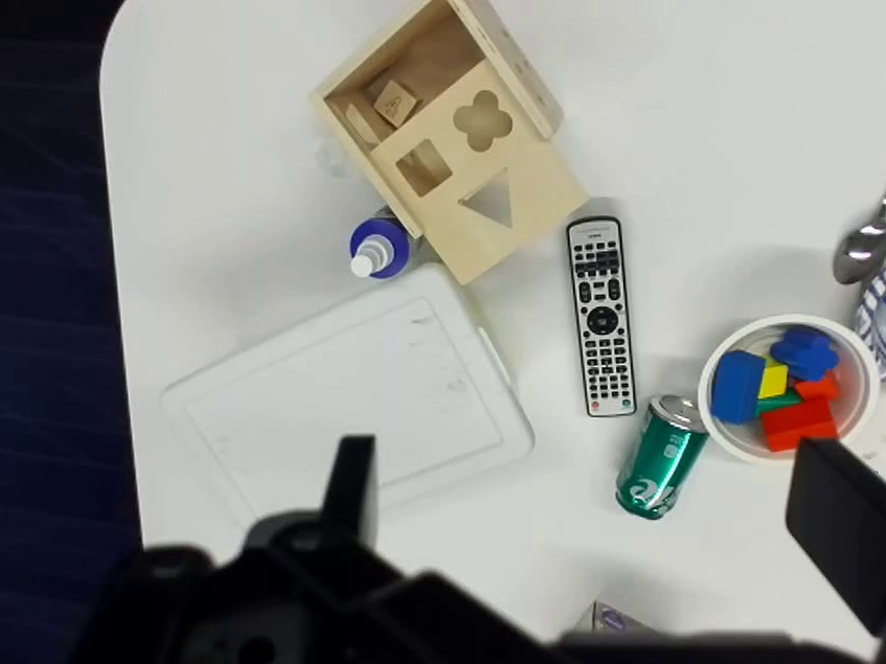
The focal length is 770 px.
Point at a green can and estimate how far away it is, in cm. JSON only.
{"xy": [660, 460], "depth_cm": 76.4}
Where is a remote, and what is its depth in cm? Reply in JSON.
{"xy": [600, 314], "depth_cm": 76.6}
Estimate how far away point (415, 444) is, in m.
0.738
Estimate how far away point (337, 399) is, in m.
0.733
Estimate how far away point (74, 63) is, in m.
1.502
